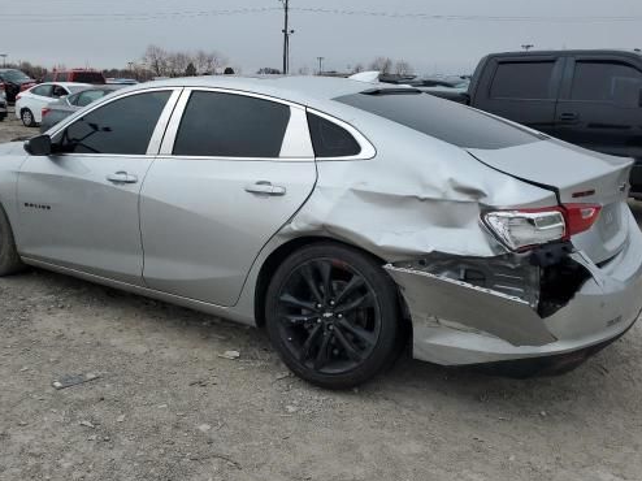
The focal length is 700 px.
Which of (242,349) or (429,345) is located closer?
(429,345)

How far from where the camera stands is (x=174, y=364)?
3.75m

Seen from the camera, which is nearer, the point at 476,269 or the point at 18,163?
the point at 476,269

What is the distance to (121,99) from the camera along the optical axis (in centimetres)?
430

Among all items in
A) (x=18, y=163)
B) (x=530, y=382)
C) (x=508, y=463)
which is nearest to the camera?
(x=508, y=463)

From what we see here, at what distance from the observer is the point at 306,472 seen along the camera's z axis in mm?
2824

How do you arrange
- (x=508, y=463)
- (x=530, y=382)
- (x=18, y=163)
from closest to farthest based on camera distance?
(x=508, y=463)
(x=530, y=382)
(x=18, y=163)

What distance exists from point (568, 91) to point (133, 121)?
5319mm

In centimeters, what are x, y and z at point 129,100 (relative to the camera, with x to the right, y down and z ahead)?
(-119, -87, 427)

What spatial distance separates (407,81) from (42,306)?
15.9 meters

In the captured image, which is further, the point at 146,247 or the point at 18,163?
the point at 18,163

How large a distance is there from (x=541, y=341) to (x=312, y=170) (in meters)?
1.30

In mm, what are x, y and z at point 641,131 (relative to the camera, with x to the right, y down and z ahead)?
(3310, -1125, 7339)

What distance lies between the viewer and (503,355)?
3032mm

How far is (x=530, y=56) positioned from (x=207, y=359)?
5.86 m

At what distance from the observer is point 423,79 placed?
20.1 metres

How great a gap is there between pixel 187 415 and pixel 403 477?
103cm

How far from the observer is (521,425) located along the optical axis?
328cm

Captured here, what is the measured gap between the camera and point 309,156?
3.44 m

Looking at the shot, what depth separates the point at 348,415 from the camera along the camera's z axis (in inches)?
129

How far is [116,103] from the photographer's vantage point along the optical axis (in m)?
4.31

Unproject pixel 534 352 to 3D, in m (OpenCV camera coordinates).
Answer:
(0.90, 0.47, 3.00)

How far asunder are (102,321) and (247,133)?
156cm
